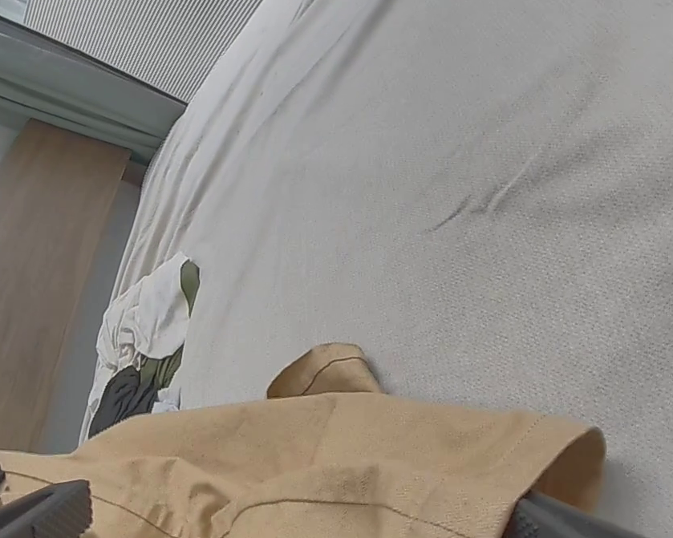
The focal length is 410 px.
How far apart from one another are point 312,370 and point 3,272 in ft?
3.639

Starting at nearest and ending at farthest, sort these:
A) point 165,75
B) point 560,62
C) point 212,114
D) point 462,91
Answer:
1. point 560,62
2. point 462,91
3. point 212,114
4. point 165,75

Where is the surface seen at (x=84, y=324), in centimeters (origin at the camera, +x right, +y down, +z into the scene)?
(-71.2, 15.6, 104.4)

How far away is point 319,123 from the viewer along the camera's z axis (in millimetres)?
397

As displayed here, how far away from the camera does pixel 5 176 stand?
3.357 feet

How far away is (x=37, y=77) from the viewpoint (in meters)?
1.014

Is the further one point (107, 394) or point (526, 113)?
point (107, 394)

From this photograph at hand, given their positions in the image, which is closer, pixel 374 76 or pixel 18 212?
pixel 374 76

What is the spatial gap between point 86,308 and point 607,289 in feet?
4.096

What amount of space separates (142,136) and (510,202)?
55.04 inches

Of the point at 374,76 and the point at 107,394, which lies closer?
the point at 374,76

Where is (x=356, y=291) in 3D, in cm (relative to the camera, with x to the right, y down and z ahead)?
(1.3, 1.4, 27.2)

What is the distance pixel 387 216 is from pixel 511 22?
14.9cm

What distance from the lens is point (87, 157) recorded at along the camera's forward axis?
1.237 metres

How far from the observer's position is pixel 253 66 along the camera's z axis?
0.711 metres

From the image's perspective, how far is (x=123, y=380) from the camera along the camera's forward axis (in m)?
0.544

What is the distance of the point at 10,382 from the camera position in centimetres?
80.8

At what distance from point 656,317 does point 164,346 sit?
1.754ft

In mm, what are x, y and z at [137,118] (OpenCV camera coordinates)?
(-648, -506, 1236)

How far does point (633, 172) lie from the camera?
0.151 metres

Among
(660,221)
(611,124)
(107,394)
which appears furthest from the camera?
(107,394)

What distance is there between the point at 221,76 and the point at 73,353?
2.710 feet

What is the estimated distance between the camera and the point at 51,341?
0.922m
